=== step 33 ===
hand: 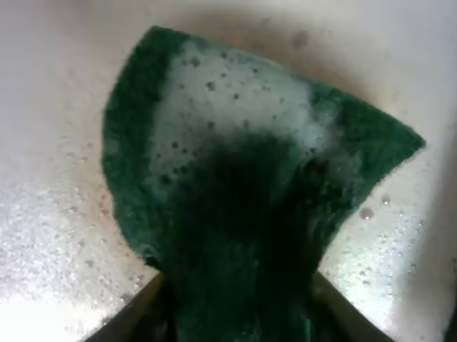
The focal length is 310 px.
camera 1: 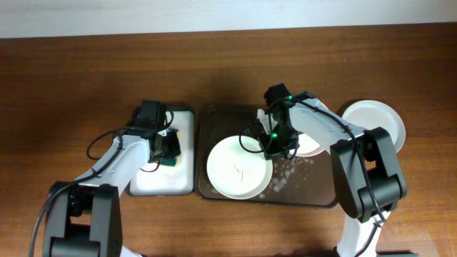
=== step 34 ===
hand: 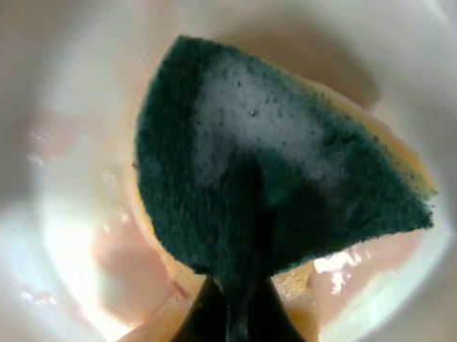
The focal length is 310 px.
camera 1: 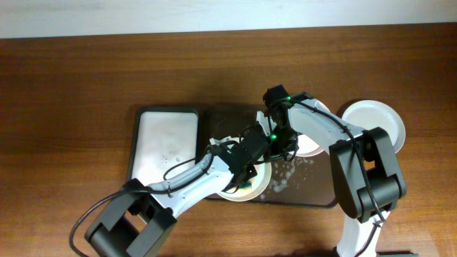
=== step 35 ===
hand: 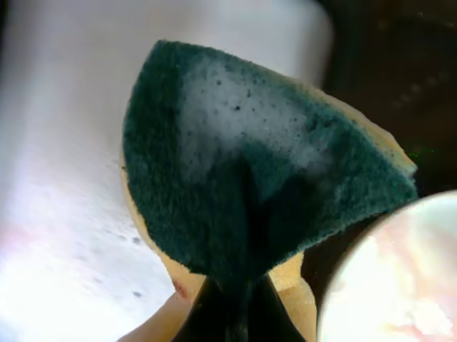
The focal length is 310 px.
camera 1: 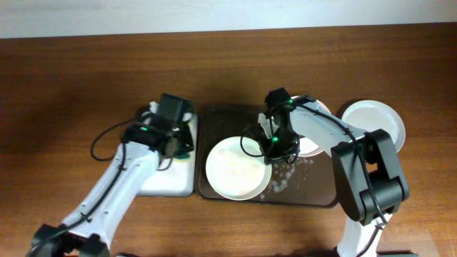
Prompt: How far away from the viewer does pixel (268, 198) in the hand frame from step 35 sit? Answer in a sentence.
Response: The distance between the camera and pixel (268, 198) in the hand frame from step 35 comes out to 85 mm.

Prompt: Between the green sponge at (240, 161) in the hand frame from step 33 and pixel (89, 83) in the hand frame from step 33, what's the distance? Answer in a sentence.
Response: The 3D distance between the green sponge at (240, 161) in the hand frame from step 33 and pixel (89, 83) in the hand frame from step 33 comes to 47 mm.

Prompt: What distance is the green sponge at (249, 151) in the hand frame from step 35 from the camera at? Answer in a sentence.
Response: The distance between the lens and the green sponge at (249, 151) in the hand frame from step 35 is 86 mm.

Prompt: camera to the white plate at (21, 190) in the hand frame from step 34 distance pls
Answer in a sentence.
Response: Looking through the camera, the white plate at (21, 190) in the hand frame from step 34 is about 96 mm away.

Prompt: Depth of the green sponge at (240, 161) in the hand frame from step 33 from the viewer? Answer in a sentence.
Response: The picture puts the green sponge at (240, 161) in the hand frame from step 33 at a depth of 83 mm.

